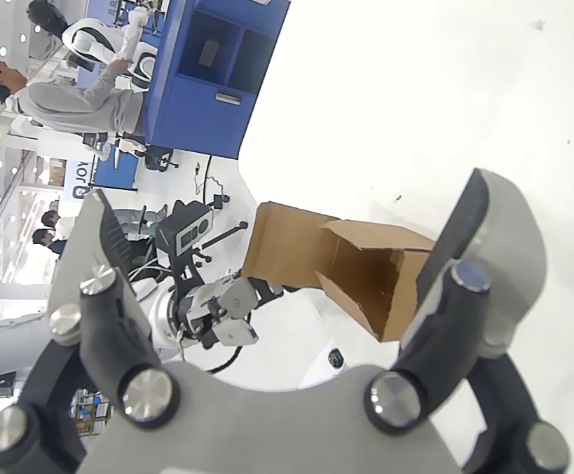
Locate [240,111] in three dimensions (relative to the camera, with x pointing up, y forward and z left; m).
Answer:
(0.528, 1.327, 0.170)

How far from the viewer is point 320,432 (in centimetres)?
6.1

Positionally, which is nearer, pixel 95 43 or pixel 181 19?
pixel 181 19

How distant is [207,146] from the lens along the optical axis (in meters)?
1.38

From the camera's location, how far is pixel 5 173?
4.85 meters

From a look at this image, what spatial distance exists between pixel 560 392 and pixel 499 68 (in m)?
0.26

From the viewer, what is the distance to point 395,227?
1.173 ft

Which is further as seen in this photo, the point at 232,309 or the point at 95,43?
the point at 95,43

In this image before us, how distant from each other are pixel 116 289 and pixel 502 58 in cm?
35.7

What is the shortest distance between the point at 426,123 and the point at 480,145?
6.5cm

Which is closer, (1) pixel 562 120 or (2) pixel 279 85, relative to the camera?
(1) pixel 562 120

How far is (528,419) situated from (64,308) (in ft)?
0.34

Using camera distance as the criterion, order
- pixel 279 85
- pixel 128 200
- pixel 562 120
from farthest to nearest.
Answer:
pixel 128 200
pixel 279 85
pixel 562 120

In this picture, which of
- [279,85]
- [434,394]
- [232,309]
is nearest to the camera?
[434,394]

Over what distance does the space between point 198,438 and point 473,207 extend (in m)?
0.08

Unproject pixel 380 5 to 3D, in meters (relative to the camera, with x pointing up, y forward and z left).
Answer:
(0.310, 0.404, -0.134)

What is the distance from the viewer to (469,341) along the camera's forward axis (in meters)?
0.07

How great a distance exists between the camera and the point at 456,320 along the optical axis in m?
0.07

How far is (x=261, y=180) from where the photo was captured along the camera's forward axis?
651 mm

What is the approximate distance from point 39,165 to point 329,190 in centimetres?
586.9

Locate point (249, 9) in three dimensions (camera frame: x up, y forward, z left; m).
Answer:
(0.772, 1.006, 0.108)

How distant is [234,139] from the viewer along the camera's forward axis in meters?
1.41

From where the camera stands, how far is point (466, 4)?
1.004ft
